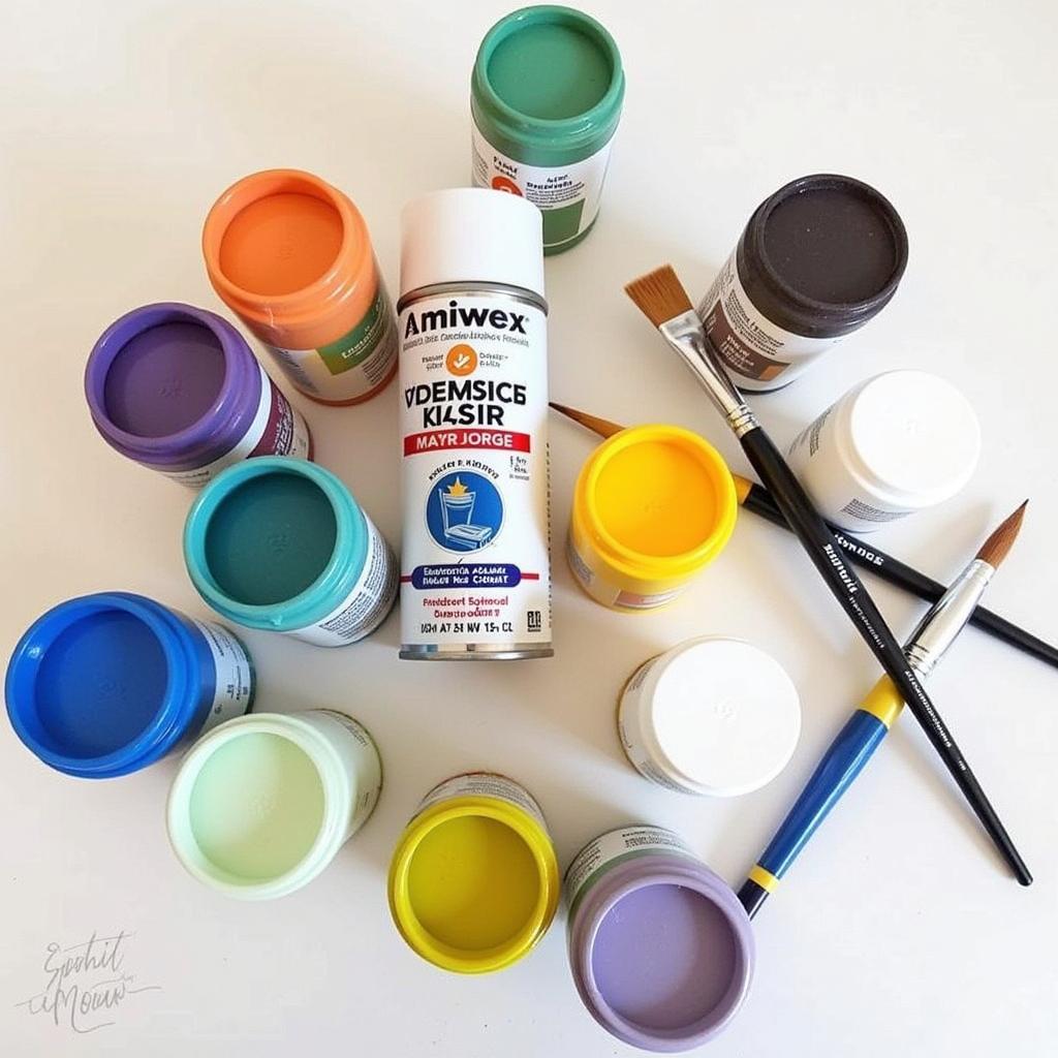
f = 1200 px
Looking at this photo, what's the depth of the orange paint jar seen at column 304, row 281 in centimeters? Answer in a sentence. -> It's roughly 33.9 cm from the lens.
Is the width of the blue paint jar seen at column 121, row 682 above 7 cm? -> no
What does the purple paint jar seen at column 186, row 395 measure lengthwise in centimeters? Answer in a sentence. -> That's around 6.9 cm.
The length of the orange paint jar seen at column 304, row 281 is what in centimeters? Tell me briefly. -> Around 7.2 cm, longest side.
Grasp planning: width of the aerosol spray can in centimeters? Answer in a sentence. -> That'd be about 4.0 cm.
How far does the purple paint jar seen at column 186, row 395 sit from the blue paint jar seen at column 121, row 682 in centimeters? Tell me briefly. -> 8.3 cm
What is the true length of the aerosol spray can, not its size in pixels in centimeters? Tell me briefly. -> 13.3 cm, roughly.
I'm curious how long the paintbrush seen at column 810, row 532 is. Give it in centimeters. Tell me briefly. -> Around 21.5 cm long.
